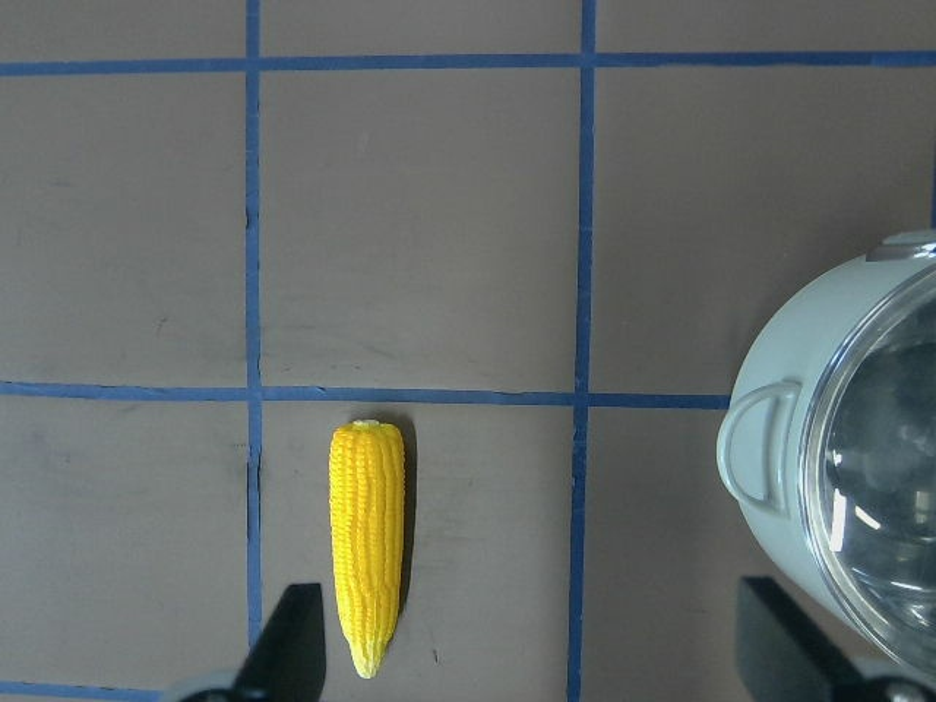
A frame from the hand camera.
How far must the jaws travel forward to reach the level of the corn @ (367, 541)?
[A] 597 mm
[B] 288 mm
B
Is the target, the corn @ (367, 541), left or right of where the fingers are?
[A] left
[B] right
A
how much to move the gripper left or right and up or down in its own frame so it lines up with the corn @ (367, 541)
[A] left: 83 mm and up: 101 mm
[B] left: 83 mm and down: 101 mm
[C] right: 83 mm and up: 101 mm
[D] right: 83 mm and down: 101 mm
B
